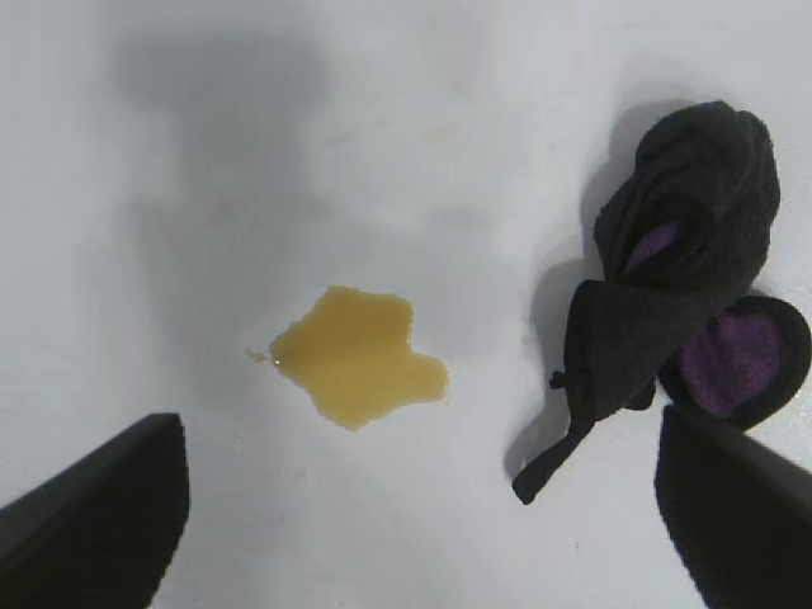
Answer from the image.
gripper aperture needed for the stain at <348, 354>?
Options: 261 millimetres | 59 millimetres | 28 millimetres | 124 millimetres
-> 59 millimetres
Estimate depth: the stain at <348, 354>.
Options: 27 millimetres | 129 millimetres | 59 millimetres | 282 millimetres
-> 282 millimetres
